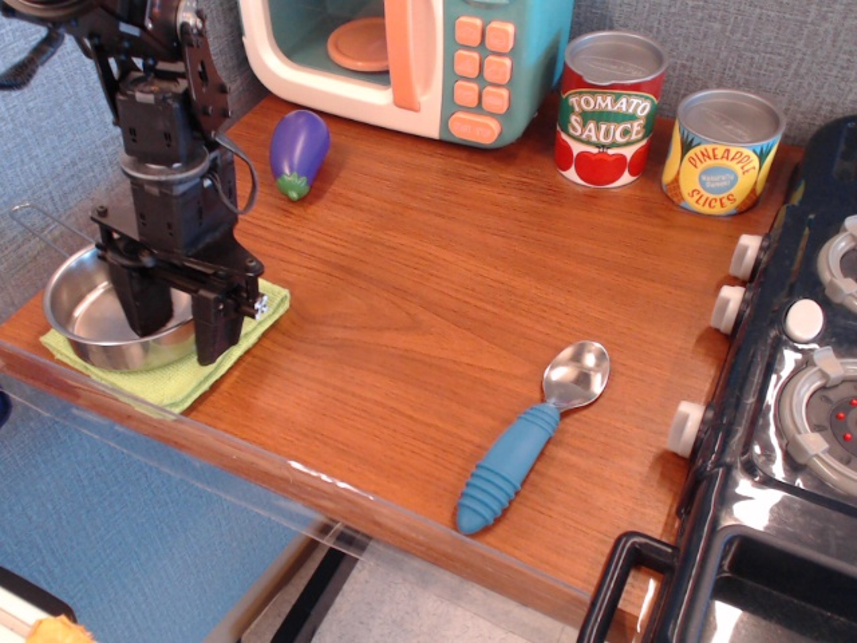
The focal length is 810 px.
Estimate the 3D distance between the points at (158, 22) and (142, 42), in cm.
1.0
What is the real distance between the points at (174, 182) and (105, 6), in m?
0.097
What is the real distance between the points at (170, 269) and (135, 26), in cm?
14.4
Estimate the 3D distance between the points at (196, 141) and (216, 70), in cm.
3.4
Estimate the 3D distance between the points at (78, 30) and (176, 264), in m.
0.139
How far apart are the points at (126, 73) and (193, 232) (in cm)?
7.8
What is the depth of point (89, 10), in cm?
26.8
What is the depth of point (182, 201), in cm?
38.1
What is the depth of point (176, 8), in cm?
32.6
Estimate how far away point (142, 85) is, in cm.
35.8
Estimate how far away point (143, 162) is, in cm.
37.1
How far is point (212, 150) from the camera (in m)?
0.392
